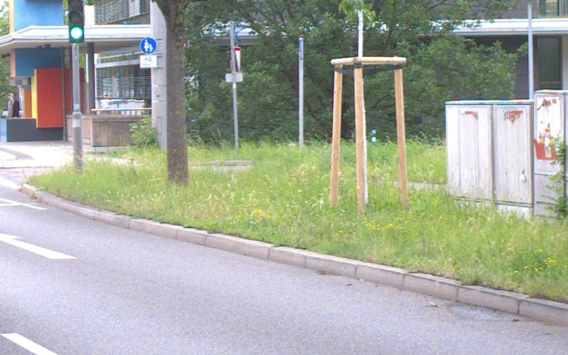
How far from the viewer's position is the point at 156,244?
67.3 ft

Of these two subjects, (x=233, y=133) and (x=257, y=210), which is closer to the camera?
(x=257, y=210)

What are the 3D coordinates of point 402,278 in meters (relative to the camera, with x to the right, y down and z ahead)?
(0.95, 0.80, 15.68)

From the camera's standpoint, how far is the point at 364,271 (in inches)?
644

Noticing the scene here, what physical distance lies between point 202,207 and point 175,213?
432 mm

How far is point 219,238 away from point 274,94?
28.4m

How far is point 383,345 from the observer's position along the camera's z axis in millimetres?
12103

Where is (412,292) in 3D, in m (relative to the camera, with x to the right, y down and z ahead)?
(1.01, 0.89, 15.35)

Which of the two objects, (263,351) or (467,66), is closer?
(263,351)

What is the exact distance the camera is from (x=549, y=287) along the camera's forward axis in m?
13.7

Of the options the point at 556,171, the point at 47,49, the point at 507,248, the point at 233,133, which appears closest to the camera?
the point at 507,248

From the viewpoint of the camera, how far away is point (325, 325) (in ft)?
43.1

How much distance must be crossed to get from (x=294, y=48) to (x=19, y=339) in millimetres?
40276

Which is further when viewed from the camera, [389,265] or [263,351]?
[389,265]

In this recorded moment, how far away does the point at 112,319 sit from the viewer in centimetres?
1348

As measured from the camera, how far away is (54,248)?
779 inches

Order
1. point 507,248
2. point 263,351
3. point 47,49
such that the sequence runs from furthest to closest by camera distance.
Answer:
1. point 47,49
2. point 507,248
3. point 263,351

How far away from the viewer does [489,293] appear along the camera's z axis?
14202mm

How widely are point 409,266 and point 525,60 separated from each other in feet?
122

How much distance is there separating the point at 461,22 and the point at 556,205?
3101 centimetres

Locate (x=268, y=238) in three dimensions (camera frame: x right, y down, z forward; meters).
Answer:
(-0.16, 0.59, 19.23)

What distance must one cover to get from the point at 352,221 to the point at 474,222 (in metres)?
1.17

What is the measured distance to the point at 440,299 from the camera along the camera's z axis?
48.4ft
